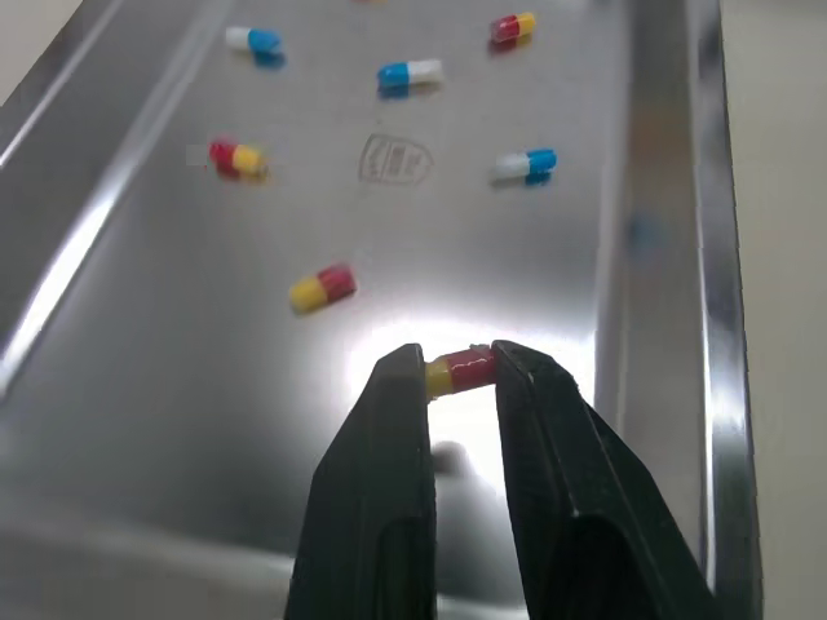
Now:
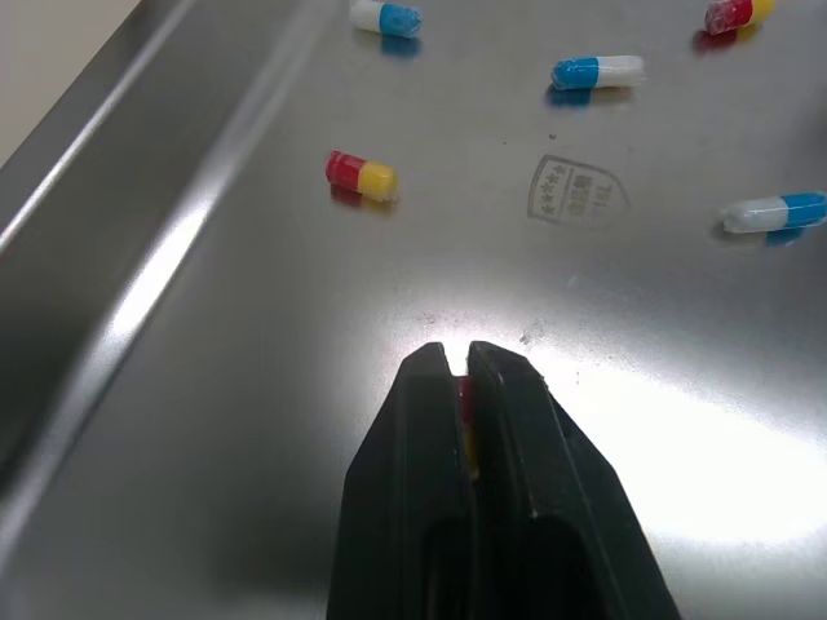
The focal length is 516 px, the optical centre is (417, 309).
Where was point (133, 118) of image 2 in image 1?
[58, 124]
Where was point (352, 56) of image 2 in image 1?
[230, 69]
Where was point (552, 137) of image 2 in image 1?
[378, 122]
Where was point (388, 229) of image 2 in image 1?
[258, 194]
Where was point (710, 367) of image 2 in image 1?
[477, 267]
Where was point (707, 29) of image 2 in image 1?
[492, 39]
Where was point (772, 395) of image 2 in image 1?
[516, 281]
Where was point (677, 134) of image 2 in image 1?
[468, 115]
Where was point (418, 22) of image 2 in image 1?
[278, 42]
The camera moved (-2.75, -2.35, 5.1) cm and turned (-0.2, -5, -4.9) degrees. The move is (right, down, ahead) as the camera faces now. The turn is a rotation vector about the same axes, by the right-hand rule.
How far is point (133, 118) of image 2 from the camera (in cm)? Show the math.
In image 1: (58, 124)
Lens distortion: small
Corrected for the turn = (58, 124) rotated by (0.2, 5, 4.9) degrees = (137, 105)
Disparity in y = 105 - 118 = -13 px
Pixels from centre = 105 - 309 = -204 px
Depth = (focal length * move down - pixels from centre * move ahead) / disparity = (516 * (-2.35) - (-204) * 5.1) / (-13) = (-1212.6 - (-1040.4)) / (-13) = -172.2 / (-13) = 13.2 cm
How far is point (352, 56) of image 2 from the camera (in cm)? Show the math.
In image 1: (230, 69)
Lens distortion: small
Corrected for the turn = (230, 69) rotated by (0.2, 5, 4.9) degrees = (300, 60)
Disparity in x = 300 - 352 = -52 px
Pixels from centre = 300 - 417 = -117 px
Depth = (focal length * move right - pixels from centre * move ahead) / disparity = (516 * (-2.75) - (-117) * 5.1) / (-52) = (-1419 - (-596.7)) / (-52) = -822.3 / (-52) = 15.8 cm
